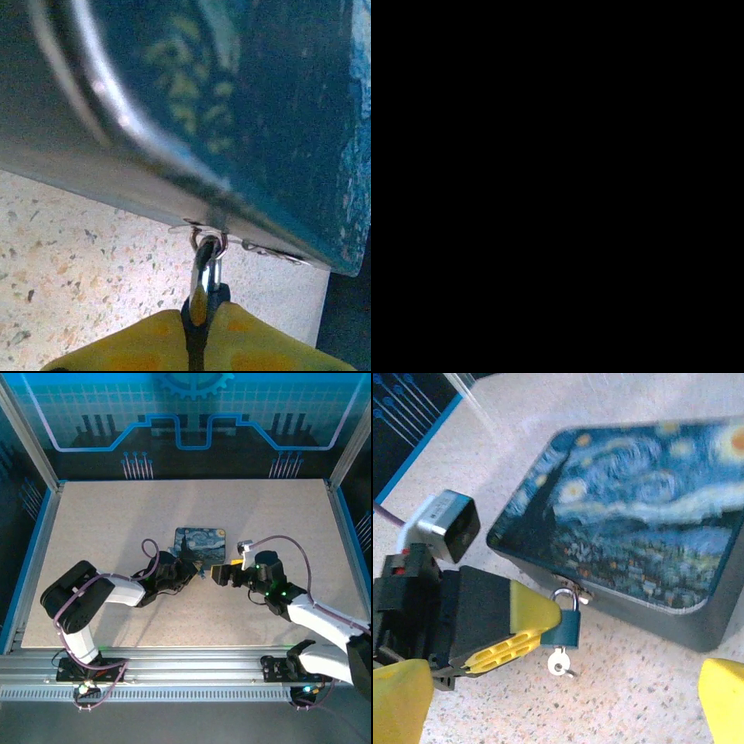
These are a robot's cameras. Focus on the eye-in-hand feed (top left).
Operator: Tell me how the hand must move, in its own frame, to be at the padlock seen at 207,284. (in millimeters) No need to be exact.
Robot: right by 3; up by 15; back by 0
